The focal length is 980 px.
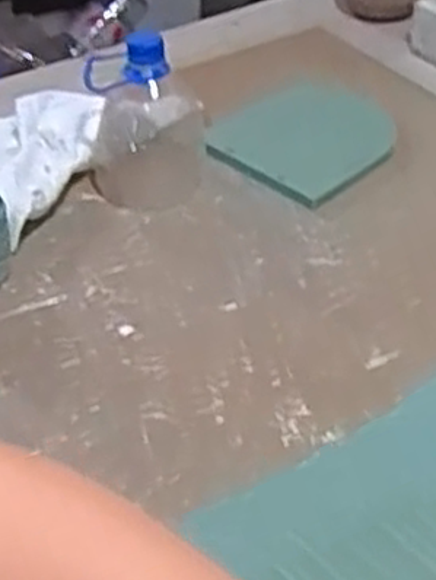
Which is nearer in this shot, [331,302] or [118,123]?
[331,302]

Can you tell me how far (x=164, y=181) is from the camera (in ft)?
2.930

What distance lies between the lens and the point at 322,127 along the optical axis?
0.965 metres

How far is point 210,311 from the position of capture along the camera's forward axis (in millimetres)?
773

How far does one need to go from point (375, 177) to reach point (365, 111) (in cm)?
10.5

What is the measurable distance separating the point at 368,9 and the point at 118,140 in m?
0.442

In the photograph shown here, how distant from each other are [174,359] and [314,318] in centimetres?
11.6

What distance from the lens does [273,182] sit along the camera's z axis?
89.6 centimetres

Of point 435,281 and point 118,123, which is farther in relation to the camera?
point 118,123

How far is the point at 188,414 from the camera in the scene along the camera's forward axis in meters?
0.686

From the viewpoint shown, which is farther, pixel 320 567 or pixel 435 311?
pixel 435 311

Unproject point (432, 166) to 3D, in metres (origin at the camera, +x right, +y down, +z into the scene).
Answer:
(0.206, -0.118, 0.942)

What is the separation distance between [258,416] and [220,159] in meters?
0.311

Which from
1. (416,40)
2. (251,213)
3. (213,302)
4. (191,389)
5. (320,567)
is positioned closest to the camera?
(320,567)

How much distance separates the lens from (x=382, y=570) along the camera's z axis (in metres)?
0.460

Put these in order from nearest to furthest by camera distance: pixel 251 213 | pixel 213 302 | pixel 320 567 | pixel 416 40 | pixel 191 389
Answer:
pixel 320 567, pixel 191 389, pixel 213 302, pixel 251 213, pixel 416 40

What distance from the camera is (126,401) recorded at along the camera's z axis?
698 mm

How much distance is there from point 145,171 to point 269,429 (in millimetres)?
321

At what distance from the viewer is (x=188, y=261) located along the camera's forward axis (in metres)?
0.815

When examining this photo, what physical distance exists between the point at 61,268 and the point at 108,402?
15.4 centimetres

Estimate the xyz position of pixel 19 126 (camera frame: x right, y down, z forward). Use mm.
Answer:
(-186, -154, 942)

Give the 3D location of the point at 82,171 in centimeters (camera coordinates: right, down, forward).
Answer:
(-12.1, -10.6, 89.0)

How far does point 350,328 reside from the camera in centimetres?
75.4
